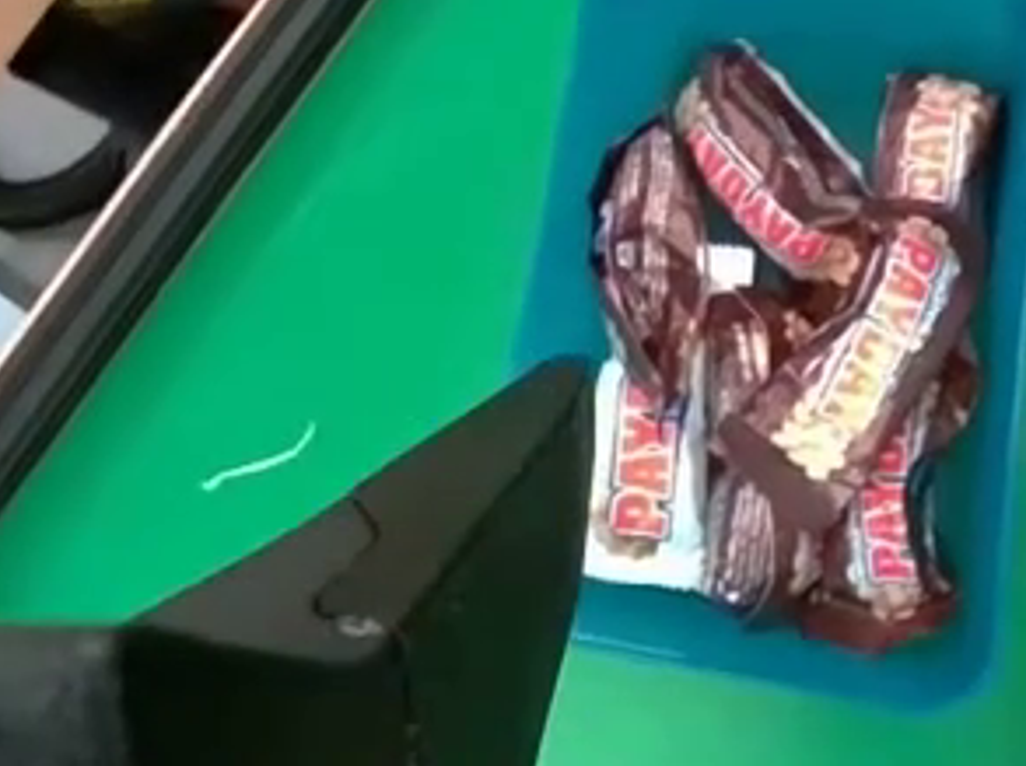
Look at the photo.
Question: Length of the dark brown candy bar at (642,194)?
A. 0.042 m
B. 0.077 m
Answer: B

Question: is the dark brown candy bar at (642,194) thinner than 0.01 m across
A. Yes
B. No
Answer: B

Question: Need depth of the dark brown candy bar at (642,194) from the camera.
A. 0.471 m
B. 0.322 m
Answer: B

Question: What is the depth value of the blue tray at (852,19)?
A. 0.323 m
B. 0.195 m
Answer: A

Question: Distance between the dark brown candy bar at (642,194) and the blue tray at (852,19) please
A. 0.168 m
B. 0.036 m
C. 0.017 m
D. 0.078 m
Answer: D

